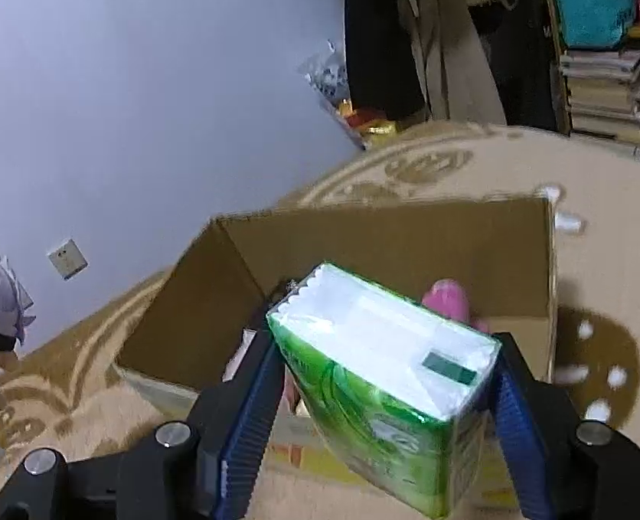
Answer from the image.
- In this picture, how far from the camera is the point at 359,316 in cm? No need to be exact. Write numbers in words.
- eleven centimetres
- Where in the image can you see the open brown cardboard box?
- 370,243
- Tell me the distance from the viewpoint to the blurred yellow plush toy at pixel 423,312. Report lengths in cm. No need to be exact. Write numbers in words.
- not in this picture
- Which is nearer in depth, the green plastic-wrapped tissue pack at pixel 386,381 or the point at 636,388?
- the green plastic-wrapped tissue pack at pixel 386,381
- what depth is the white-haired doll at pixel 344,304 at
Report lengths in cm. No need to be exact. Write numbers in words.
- can't see any white-haired doll
